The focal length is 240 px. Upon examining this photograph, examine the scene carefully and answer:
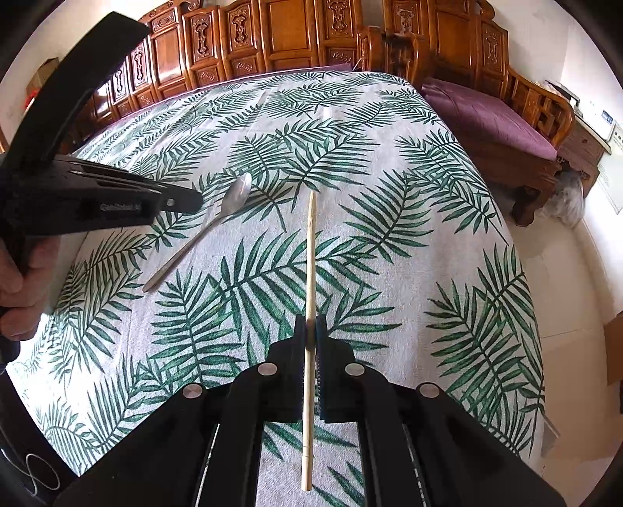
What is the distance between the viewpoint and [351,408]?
0.068 m

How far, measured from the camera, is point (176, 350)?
0.479 ft

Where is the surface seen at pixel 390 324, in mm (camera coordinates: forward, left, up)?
(146, -52, -39)

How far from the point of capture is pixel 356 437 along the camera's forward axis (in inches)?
4.37

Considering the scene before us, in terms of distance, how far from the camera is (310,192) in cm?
21.5

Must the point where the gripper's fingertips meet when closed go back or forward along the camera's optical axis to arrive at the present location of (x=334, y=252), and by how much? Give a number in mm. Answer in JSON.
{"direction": "forward", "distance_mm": 49}

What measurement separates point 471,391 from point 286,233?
0.598ft

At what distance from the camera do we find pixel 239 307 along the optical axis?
16.1cm

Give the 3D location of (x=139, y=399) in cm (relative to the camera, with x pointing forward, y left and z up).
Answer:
(12.4, 12.8, -10.2)

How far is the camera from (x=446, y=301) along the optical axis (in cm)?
15.0

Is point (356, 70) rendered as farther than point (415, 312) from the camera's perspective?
Yes

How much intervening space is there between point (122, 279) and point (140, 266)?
0.026 metres

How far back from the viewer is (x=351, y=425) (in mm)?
115

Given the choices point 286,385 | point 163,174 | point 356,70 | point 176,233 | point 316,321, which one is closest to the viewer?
point 286,385

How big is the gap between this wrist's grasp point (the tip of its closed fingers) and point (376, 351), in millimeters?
45

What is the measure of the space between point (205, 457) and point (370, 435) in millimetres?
49

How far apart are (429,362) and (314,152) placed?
23.4cm

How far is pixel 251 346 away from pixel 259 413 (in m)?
0.088

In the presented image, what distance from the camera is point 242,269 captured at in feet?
0.581

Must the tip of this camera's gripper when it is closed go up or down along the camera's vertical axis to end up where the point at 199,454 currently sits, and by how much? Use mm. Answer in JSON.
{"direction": "down", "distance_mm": 18}

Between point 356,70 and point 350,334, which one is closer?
point 350,334

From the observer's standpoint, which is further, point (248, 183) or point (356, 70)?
point (356, 70)

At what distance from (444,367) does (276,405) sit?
0.116 metres

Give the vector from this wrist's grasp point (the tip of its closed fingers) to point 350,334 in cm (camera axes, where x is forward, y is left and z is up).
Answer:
(1.6, -2.4, -0.8)

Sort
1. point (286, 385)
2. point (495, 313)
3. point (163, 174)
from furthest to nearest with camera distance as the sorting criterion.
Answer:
point (163, 174) → point (495, 313) → point (286, 385)

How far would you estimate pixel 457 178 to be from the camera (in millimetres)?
217

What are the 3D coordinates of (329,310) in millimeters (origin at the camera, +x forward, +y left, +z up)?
(155, -13, -31)
